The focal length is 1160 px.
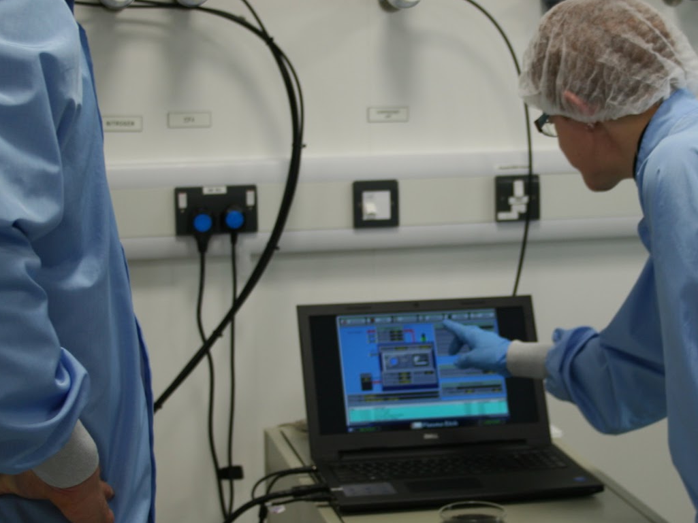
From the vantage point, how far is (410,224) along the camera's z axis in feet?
7.67

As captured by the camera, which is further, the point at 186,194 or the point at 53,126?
the point at 186,194

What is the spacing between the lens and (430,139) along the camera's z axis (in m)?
2.37

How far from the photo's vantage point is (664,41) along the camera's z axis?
1.61 m

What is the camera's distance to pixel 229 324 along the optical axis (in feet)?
7.66

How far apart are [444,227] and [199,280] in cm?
50

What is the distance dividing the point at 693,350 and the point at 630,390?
13.0 inches

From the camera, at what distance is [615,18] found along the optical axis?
5.32ft

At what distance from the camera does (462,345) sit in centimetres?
192

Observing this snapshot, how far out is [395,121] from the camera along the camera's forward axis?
235cm

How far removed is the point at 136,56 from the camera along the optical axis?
2262 millimetres

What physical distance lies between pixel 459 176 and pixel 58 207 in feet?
4.56

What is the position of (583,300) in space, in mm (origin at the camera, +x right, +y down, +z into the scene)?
(505, 84, 2454)

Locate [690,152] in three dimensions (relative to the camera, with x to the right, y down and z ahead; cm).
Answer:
(43, -14, 143)

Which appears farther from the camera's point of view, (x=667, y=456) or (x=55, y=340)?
(x=667, y=456)

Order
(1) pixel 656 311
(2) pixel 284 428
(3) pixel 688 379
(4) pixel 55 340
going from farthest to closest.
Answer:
(2) pixel 284 428 > (1) pixel 656 311 > (3) pixel 688 379 > (4) pixel 55 340

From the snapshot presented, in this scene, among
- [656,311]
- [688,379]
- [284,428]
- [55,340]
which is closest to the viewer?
[55,340]

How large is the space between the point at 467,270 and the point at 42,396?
4.81 feet

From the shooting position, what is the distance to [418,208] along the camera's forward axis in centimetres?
234

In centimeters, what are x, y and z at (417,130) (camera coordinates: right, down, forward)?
(14, -27, 236)

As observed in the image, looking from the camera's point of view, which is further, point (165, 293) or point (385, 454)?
point (165, 293)

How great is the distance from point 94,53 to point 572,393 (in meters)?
1.13

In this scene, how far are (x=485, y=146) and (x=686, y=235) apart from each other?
1.04 metres
